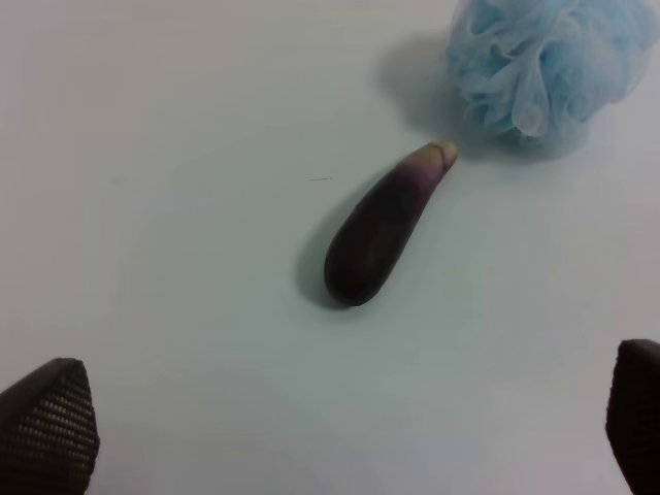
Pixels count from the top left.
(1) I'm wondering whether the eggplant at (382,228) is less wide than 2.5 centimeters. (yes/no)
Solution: no
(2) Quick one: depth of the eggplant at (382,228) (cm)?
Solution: Looks like 38.7 centimeters.
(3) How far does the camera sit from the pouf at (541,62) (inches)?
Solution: The camera is 16.0 inches from the pouf at (541,62).
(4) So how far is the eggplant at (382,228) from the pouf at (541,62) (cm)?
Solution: approx 15.0 centimeters
